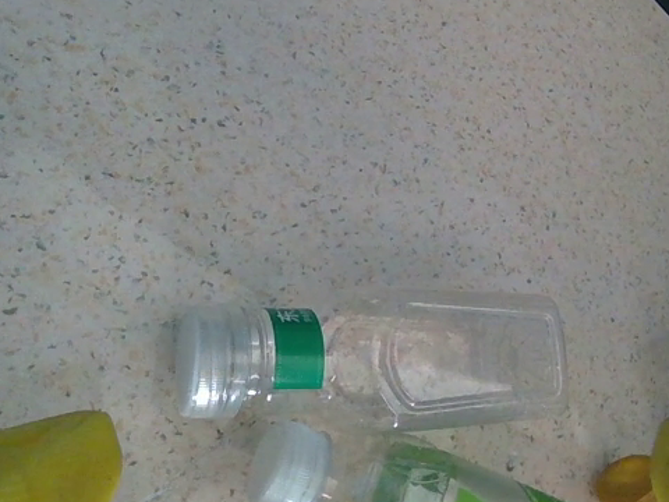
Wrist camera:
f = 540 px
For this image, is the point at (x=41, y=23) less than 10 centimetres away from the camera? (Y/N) N
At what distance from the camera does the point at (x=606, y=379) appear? 33 centimetres
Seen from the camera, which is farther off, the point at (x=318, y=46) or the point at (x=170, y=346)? the point at (x=318, y=46)
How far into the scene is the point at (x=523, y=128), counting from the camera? 34 centimetres
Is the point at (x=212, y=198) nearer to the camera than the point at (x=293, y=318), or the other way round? the point at (x=293, y=318)
